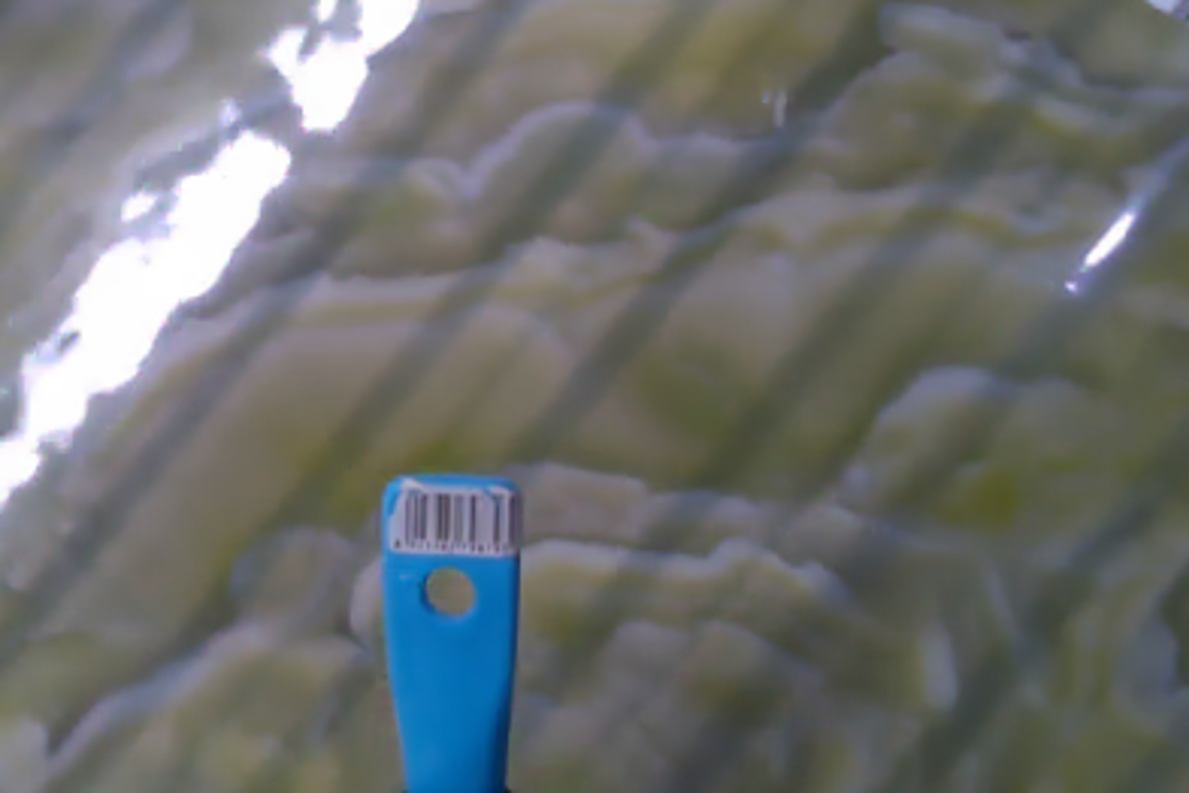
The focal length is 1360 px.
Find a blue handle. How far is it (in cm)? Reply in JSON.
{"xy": [449, 652], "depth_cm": 15.7}
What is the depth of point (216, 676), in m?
0.35
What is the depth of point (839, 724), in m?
0.33
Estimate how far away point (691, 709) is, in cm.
33.3
